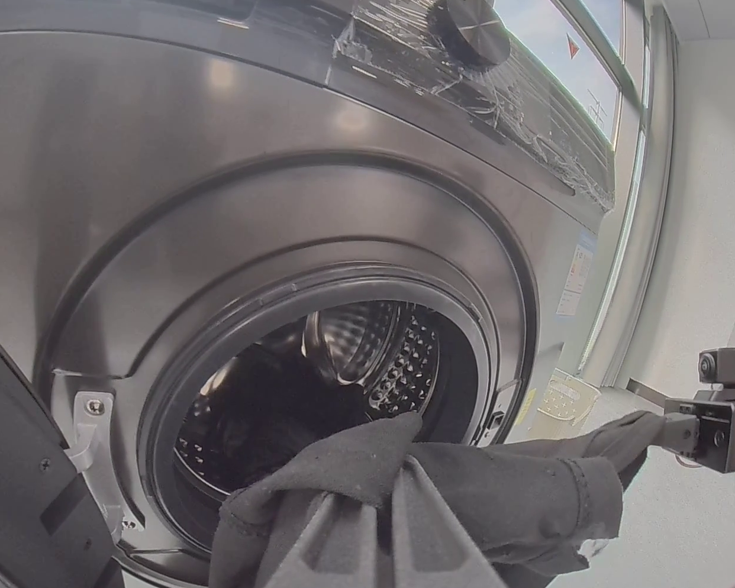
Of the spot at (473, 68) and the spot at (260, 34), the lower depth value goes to the spot at (260, 34).
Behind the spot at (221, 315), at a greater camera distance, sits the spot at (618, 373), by 156.4 centimetres.
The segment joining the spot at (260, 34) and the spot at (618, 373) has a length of 250.3 centimetres.
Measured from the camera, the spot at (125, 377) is 13.9 centimetres away.
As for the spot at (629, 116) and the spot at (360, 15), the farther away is the spot at (629, 116).
